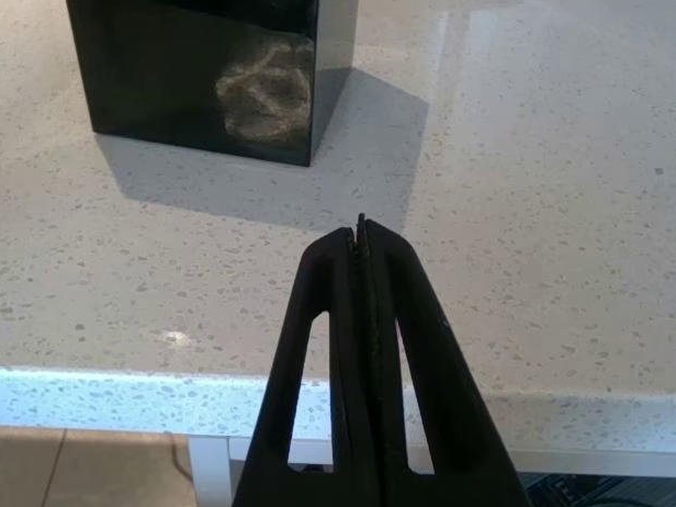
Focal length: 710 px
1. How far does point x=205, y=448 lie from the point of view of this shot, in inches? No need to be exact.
12in
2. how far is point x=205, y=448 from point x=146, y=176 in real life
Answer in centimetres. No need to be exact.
14cm
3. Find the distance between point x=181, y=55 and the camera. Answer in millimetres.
355mm
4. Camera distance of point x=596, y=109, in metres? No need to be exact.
0.44m
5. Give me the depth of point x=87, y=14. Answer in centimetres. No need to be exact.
35cm
